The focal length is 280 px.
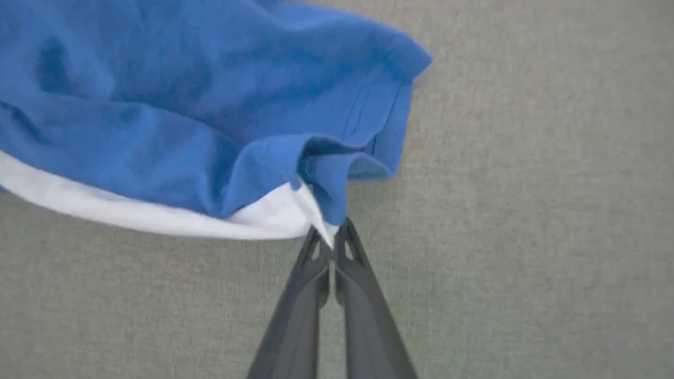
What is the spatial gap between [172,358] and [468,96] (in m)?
0.21

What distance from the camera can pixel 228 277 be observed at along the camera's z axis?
13.9 centimetres

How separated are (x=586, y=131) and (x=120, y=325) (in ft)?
0.88

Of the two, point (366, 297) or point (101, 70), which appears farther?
point (101, 70)

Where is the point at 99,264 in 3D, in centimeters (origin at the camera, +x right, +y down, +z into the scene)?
(-12.6, 4.0, 14.2)

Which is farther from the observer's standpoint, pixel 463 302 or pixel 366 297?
pixel 463 302

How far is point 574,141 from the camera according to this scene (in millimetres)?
145

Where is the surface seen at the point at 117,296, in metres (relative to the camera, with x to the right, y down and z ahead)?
(-0.115, 0.056, 0.140)

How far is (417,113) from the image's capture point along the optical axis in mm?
147

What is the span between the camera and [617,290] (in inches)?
5.25

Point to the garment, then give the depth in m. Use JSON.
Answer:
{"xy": [171, 97], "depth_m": 0.141}

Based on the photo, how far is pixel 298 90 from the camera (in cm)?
14.5

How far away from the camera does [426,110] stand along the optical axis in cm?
14.8

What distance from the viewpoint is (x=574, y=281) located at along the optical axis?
135 millimetres

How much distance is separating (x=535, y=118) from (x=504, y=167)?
3.4cm

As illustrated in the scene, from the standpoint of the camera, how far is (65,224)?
0.472 ft
